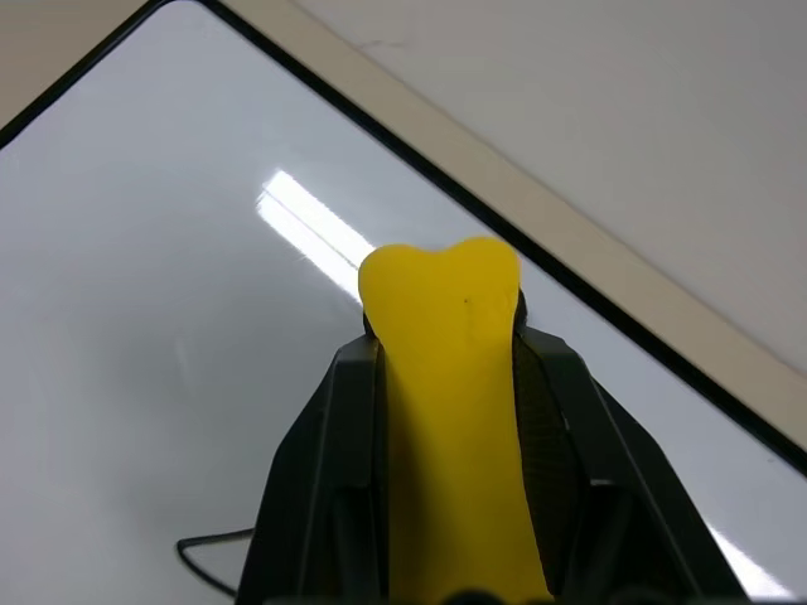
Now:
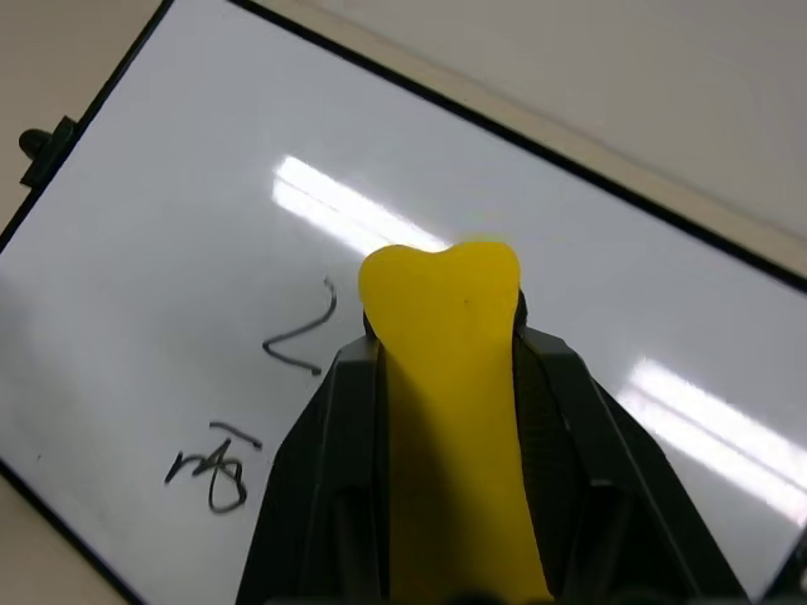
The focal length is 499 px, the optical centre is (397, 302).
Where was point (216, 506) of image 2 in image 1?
out of view
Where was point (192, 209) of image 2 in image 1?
[117, 317]
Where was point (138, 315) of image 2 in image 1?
out of view
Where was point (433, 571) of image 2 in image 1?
moved
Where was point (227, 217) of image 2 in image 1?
[166, 341]
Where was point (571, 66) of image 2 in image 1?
[689, 222]
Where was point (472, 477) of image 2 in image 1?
moved
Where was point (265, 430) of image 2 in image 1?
out of view
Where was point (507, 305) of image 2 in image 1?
moved
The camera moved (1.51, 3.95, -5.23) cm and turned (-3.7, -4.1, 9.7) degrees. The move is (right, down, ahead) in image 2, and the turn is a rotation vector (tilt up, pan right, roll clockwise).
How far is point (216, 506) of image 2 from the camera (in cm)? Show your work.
In image 1: out of view, so can't triangulate
Depth: about 15.8 cm
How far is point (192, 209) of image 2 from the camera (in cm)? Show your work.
In image 1: (117, 317)
Lens distortion: small
With the camera's turn undone = (117, 317) rotated by (3.7, 4.1, -9.7) degrees = (166, 327)
Shift in y = 327 - 209 = 118 px
Pixels from centre = 327 - 302 = 25 px
Depth = (focal length * move down - pixels from centre * move ahead) / shift = (499 * 3.95 - 25 * (-5.23)) / 118 = (1971.05 - (-130.75)) / 118 = 2101.8 / 118 = 17.8 cm
